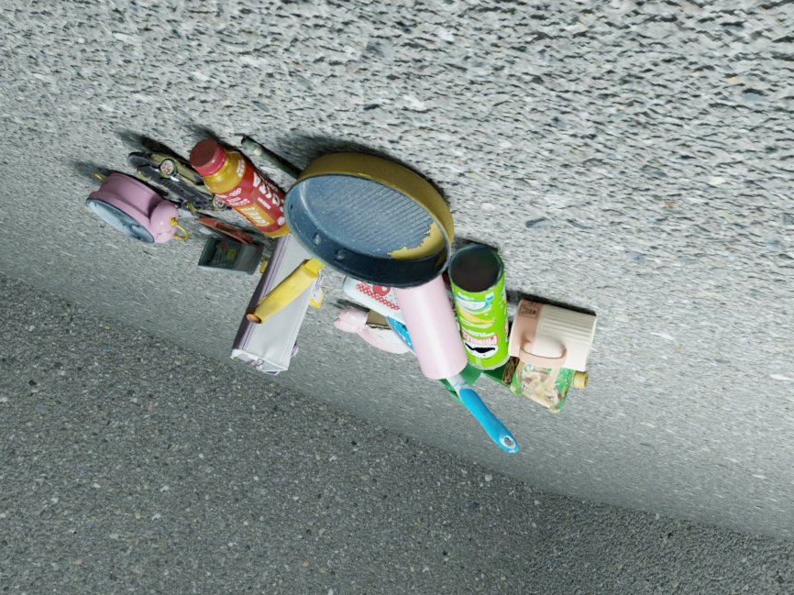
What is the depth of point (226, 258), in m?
1.397
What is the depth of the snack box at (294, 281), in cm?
149.5
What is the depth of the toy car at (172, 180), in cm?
111.8
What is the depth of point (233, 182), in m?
1.014
